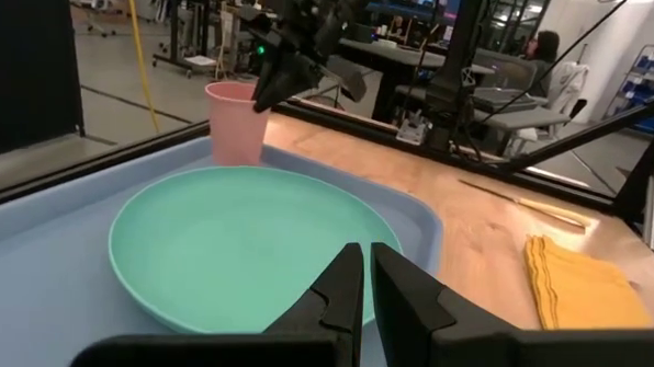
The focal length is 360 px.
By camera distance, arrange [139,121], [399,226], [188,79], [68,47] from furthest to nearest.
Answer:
[188,79]
[139,121]
[68,47]
[399,226]

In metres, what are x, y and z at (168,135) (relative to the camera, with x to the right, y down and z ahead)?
(-0.236, -0.072, 0.531)

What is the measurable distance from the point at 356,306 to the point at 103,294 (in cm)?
28.1

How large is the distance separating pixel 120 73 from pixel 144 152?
4.03 m

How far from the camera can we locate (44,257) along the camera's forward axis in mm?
293

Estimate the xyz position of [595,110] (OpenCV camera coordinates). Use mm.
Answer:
(3648, -999, 4779)

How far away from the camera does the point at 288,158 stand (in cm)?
55.2

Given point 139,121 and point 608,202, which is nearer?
point 608,202

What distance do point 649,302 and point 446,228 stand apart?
0.868 ft

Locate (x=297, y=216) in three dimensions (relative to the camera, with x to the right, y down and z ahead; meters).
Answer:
(-0.034, 0.039, 0.416)

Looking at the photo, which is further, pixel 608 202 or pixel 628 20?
pixel 628 20

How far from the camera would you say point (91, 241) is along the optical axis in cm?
32.2

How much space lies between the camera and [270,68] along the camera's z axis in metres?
0.41

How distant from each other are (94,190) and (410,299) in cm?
39.8

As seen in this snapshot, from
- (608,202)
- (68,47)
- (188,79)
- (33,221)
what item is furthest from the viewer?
(188,79)

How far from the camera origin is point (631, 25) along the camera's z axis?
14.404 ft

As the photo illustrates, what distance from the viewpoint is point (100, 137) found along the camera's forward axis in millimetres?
2433

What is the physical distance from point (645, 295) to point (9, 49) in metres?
2.71

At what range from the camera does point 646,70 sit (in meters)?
4.42

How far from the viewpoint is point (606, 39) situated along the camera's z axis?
452.8cm

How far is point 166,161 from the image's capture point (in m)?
0.46

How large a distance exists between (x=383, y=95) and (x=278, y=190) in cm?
91.2
